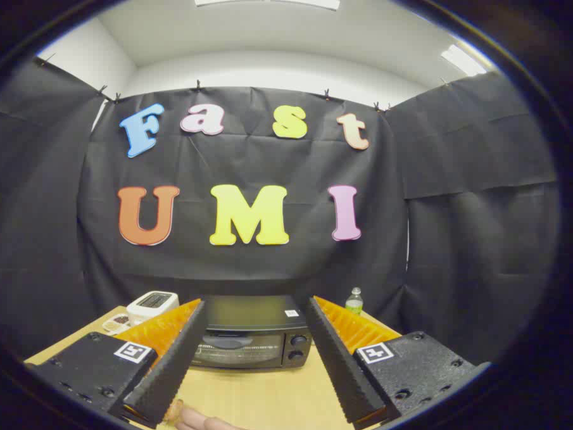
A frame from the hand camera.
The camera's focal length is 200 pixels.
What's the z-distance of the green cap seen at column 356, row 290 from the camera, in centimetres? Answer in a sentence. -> The depth of the green cap seen at column 356, row 290 is 58.3 cm.
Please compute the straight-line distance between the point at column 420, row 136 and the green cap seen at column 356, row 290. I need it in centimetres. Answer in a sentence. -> Taking depth into account, the point at column 420, row 136 and the green cap seen at column 356, row 290 are 104.5 cm apart.
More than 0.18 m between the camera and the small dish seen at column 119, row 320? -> Yes.
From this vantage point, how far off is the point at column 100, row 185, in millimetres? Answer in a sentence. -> From the lens, the point at column 100, row 185 is about 650 mm away.
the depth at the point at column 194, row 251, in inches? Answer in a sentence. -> From the viewpoint of this photo, the point at column 194, row 251 is 29.7 in away.
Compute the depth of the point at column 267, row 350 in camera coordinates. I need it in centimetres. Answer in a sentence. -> In this image, the depth of the point at column 267, row 350 is roughly 36.0 cm.
